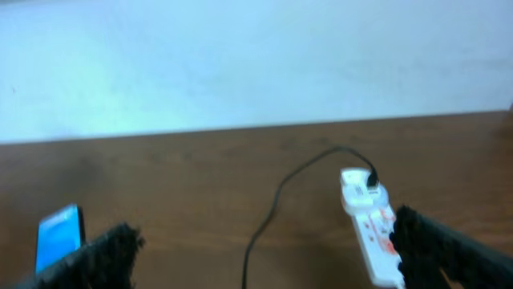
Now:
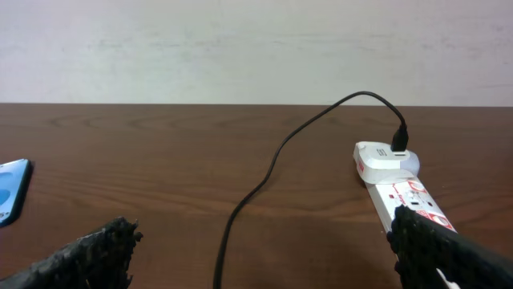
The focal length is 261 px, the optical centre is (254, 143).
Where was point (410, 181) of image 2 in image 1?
[383, 210]
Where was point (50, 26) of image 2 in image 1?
[66, 77]
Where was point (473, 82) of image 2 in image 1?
[446, 94]
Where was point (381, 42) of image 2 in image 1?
[362, 68]
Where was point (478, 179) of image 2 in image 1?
[439, 198]
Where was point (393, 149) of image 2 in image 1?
[368, 186]
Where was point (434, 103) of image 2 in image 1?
[413, 114]
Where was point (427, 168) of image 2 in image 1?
[400, 189]
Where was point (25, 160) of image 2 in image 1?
[75, 207]
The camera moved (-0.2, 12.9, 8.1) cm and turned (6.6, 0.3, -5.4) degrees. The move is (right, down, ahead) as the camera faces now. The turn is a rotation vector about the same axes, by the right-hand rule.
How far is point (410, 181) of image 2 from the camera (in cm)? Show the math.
Same point in image 1: (383, 210)
Lens distortion: small
Corrected for the turn = (383, 210) rotated by (-6.6, -0.3, 5.4) degrees = (378, 255)
Disparity in y = 255 − 181 = 74 px
Pixels from centre = 255 − 143 = 112 px
Depth = (focal length × move down − pixels from centre × move ahead) ÷ disparity = (261 × 12.9 − 112 × 8.1) ÷ 74 = (3366.9 − 907.2) ÷ 74 = 2459.7 ÷ 74 = 33.2 cm
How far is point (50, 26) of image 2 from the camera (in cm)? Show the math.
Same point in image 1: (66, 77)
Lens distortion: small
Corrected for the turn = (66, 77) rotated by (-6.6, -0.3, 5.4) degrees = (74, 91)
Disparity in y = 91 − 26 = 65 px
Pixels from centre = 91 − 143 = -52 px
Depth = (focal length × move down − pixels from centre × move ahead) ÷ disparity = (261 × 12.9 − (-52) × 8.1) ÷ 65 = (3366.9 − (-421.2)) ÷ 65 = 3788.1 ÷ 65 = 58.3 cm
